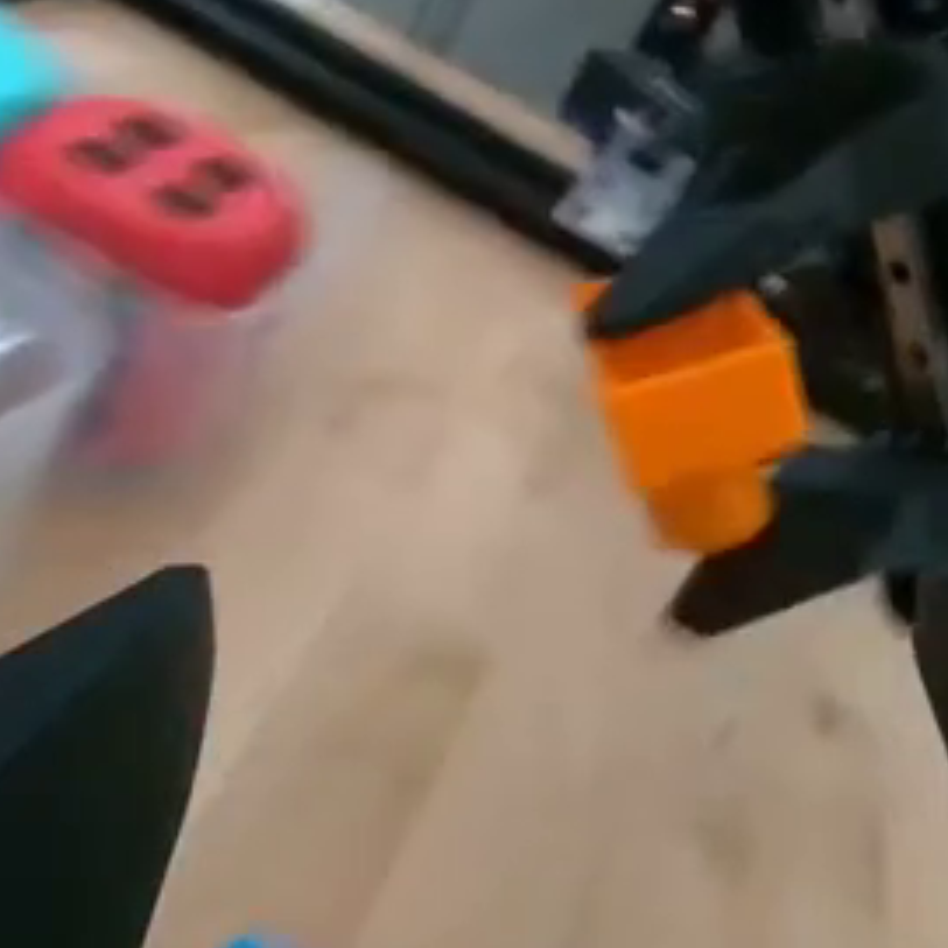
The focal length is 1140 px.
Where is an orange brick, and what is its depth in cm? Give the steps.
Pixel: (701, 414)
Edge pixels: (624, 460), (802, 389)
Apparent span = sqrt((802 - 624)^2 + (460 - 389)^2) = 192 px
Real span ≈ 3.4 cm
Depth = focal length * real span / apparent span = 1140 * 3.4 / 192 = 20.2 cm
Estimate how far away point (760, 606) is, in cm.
22.9
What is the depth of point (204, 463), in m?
0.356
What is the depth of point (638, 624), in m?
0.388
